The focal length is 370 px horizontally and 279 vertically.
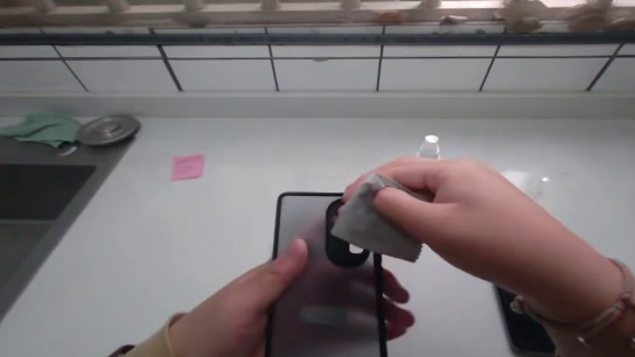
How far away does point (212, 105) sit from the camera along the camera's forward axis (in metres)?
0.56

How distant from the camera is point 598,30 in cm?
40.5

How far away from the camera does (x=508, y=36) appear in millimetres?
422

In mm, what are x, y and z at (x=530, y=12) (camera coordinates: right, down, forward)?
(254, -257, 389)

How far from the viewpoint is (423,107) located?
538 mm

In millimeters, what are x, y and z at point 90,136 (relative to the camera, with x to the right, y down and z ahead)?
(-338, -85, 558)

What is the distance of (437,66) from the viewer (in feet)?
1.59

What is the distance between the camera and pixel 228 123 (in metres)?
0.58

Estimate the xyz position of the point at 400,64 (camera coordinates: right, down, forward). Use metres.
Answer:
(0.115, -0.208, 0.482)

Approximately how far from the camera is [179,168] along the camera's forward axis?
0.52m

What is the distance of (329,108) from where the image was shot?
0.55m

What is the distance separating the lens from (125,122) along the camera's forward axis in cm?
57.4
